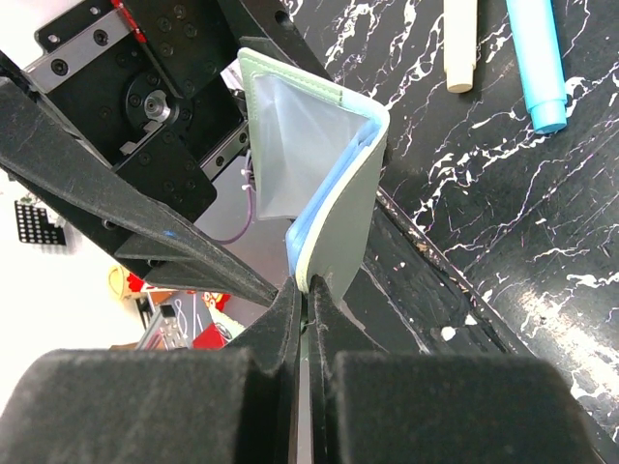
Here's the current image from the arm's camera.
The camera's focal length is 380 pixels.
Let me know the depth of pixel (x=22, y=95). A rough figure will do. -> About 12 cm.
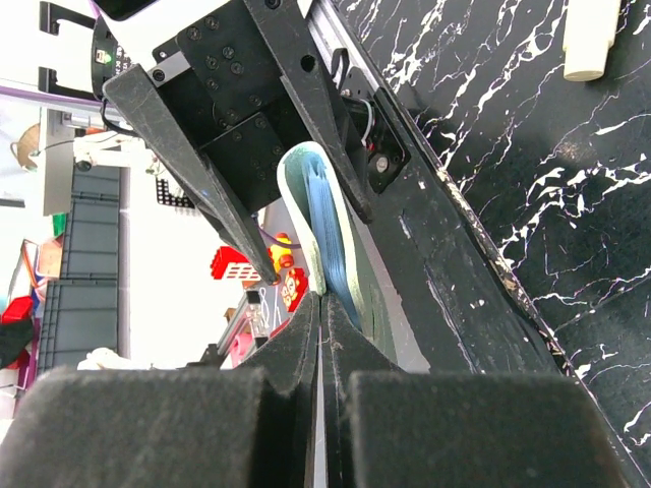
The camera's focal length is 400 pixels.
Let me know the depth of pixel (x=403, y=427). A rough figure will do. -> About 3 cm.
